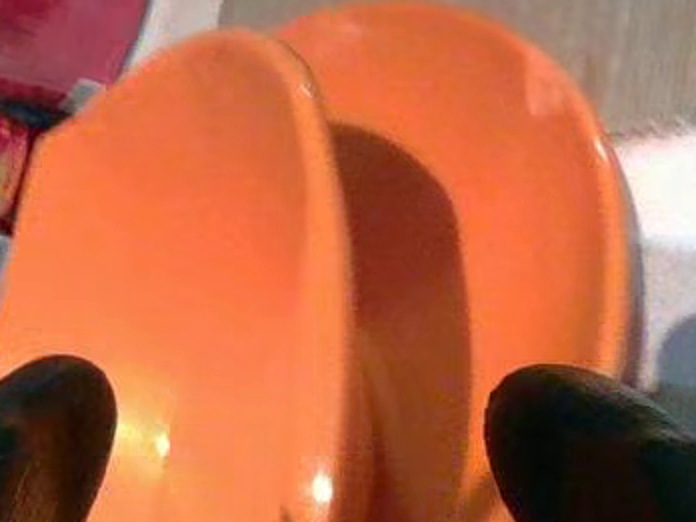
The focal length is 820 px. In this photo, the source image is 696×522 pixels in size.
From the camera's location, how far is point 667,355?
0.135 metres

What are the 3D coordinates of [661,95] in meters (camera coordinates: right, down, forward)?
(0.053, -0.028, 0.151)

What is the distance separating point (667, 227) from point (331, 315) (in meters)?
0.067

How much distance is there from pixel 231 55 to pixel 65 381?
84 millimetres

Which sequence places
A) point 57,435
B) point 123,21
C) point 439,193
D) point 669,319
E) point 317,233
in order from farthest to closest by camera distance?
point 123,21
point 439,193
point 669,319
point 317,233
point 57,435

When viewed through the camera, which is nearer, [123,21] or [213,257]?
[213,257]

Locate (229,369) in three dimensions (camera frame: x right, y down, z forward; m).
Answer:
(-0.031, 0.028, 0.209)

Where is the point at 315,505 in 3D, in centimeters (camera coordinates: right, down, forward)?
(-0.4, 2.9, 9.6)

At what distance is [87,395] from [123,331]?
13.8 centimetres

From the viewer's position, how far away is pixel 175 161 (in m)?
0.198

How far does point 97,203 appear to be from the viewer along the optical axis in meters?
0.219

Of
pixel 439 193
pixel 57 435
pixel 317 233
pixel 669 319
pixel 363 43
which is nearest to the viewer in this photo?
pixel 57 435

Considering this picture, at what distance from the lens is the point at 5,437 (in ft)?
0.240

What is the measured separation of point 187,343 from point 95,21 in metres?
0.223

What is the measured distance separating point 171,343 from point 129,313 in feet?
0.049

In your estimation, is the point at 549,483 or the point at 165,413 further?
the point at 165,413

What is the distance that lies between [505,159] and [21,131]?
33.7 centimetres

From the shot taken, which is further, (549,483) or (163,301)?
(163,301)

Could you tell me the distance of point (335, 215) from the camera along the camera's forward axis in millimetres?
111

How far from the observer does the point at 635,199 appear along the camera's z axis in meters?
0.147

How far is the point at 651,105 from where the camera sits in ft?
0.497

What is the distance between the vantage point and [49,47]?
37.9 centimetres

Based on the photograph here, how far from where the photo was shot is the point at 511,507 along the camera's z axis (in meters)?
0.105
